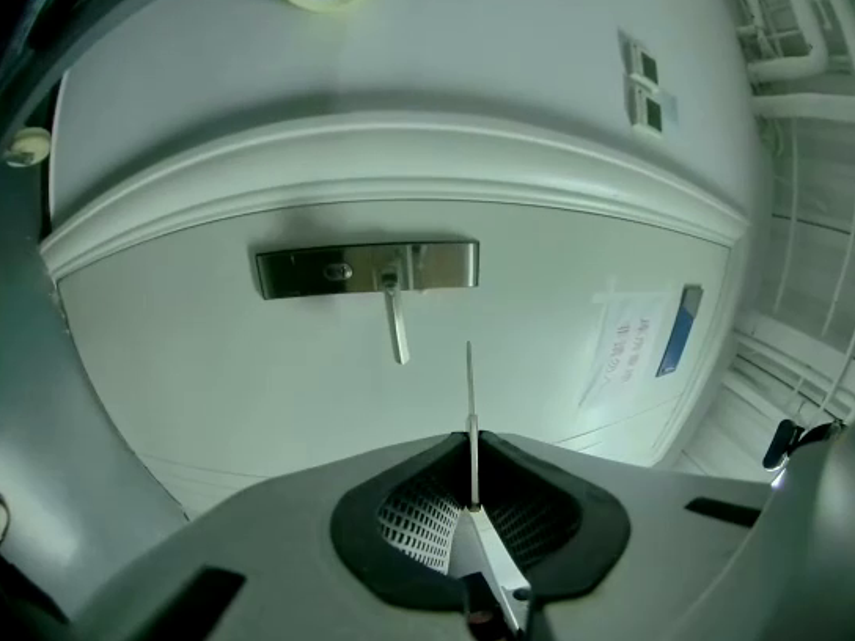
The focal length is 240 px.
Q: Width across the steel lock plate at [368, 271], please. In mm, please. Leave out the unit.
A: 68
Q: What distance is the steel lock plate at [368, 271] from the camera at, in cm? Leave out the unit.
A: 31.3
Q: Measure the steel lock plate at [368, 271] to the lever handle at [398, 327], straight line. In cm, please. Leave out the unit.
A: 9.3
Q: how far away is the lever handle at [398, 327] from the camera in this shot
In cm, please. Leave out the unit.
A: 29.7
